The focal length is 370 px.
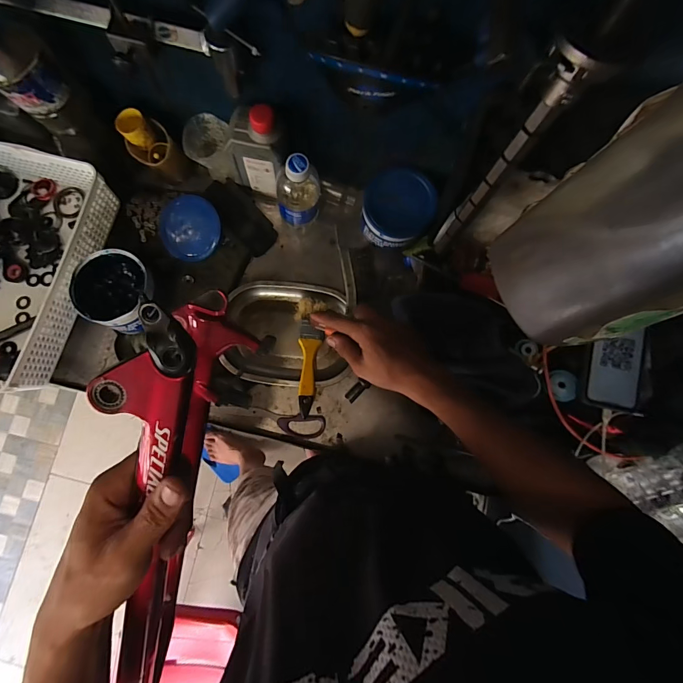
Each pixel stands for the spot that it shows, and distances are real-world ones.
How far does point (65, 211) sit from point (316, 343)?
0.456 metres

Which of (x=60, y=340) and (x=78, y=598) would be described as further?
(x=60, y=340)

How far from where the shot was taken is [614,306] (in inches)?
4.91

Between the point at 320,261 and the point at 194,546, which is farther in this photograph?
the point at 194,546

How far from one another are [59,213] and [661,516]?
0.921 meters

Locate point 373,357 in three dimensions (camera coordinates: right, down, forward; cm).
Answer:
(3.4, 1.6, 43.6)

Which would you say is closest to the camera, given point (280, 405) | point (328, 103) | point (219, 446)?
point (328, 103)

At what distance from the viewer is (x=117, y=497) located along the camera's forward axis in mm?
254

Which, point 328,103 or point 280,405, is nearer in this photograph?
point 328,103

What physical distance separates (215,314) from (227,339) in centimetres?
3.0

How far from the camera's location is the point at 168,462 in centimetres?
24.5

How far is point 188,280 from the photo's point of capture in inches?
21.91

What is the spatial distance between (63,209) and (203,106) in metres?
0.288

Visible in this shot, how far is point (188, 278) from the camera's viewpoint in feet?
1.826

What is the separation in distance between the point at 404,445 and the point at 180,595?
1197mm

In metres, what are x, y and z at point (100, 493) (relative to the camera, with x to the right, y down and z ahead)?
(-0.169, 0.104, 0.251)

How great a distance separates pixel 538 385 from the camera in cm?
51.2

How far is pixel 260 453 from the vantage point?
51.80 inches

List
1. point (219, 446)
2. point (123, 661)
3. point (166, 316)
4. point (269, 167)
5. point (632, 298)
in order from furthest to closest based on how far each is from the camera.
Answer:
1. point (219, 446)
2. point (269, 167)
3. point (123, 661)
4. point (166, 316)
5. point (632, 298)

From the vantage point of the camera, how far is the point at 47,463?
4.312 ft

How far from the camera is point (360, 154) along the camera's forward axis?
499 millimetres

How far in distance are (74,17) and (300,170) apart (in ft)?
0.903

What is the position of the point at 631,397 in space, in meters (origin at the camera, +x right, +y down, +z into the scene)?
(0.366, 0.068, 0.508)
